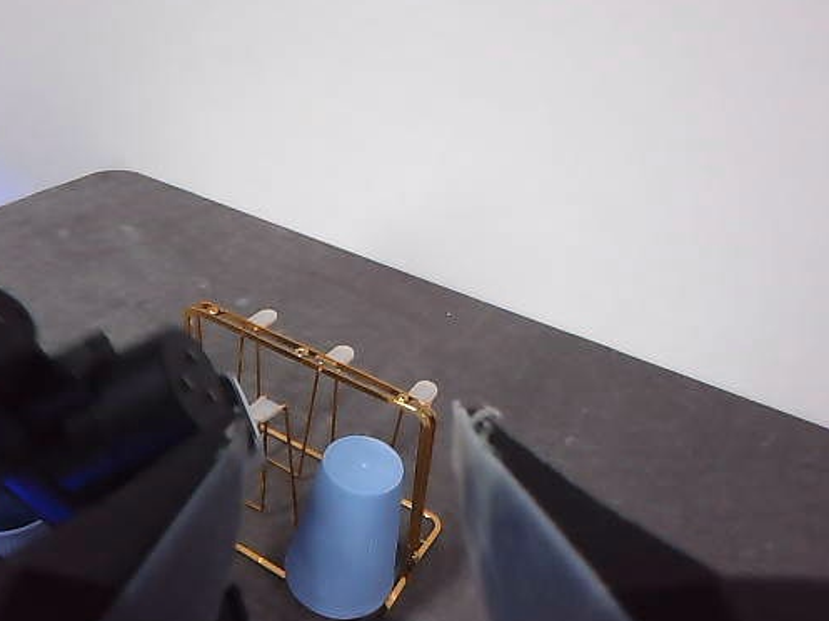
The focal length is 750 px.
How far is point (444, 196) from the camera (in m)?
0.94
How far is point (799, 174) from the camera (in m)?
0.73
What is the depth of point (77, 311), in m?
0.86
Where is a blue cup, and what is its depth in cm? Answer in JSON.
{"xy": [342, 551], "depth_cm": 50.2}
